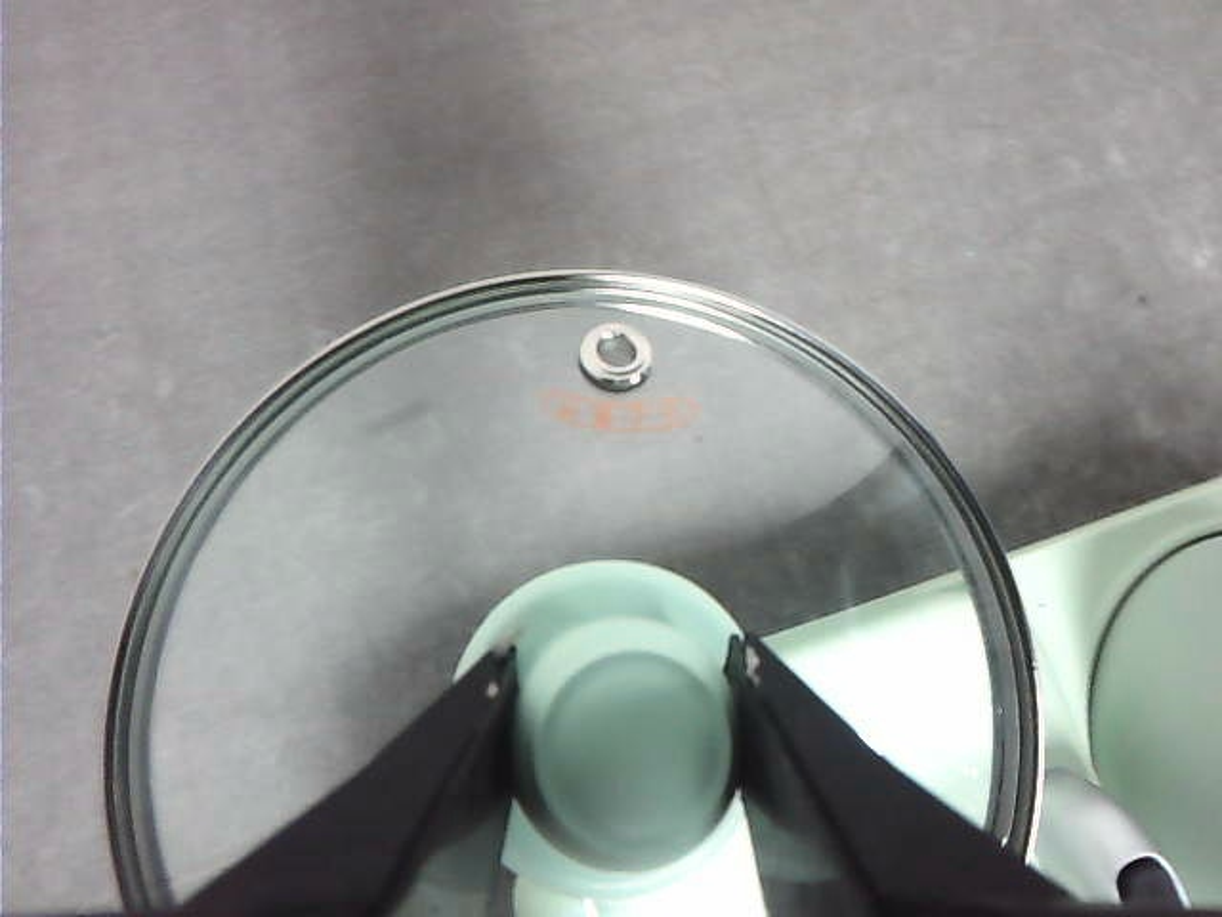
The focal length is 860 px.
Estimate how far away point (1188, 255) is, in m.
0.417
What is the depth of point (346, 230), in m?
0.378
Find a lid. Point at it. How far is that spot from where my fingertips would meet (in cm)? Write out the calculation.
Where the fingertips would meet: pixel (632, 667), depth ≈ 12.3 cm
Lid: pixel (516, 428), depth ≈ 34.1 cm
Ahead = object depth - fingertip depth = 34.1 - 12.3 = 21.8 cm
Right of the fingertips ≈ -4.4 cm
Down from the fingertips ≈ -4.2 cm
Total distance = sqrt(ahead^2 + right^2 + down^2) = sqrt(21.8^2 + (-4.4)^2 + (-4.2)^2) = 22.6 cm
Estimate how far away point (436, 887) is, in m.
0.085
